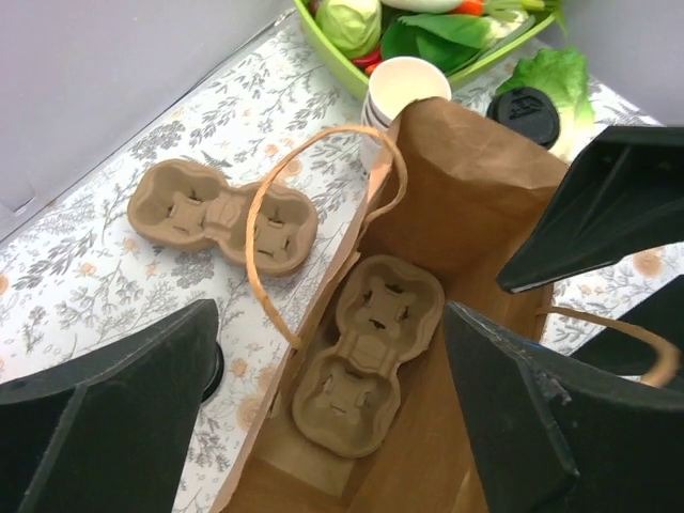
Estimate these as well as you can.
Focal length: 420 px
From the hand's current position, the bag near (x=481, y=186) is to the right.
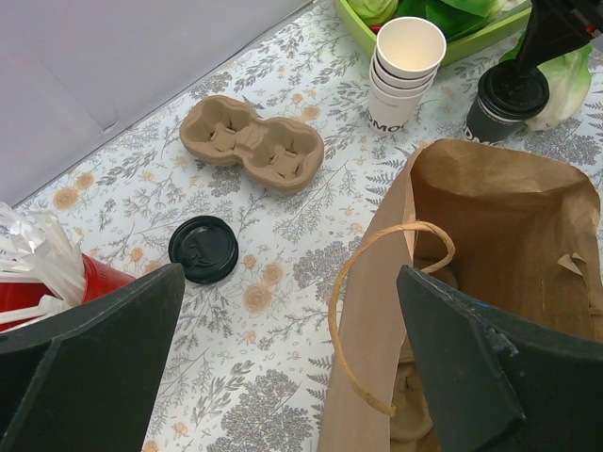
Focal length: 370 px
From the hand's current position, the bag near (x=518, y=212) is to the right.
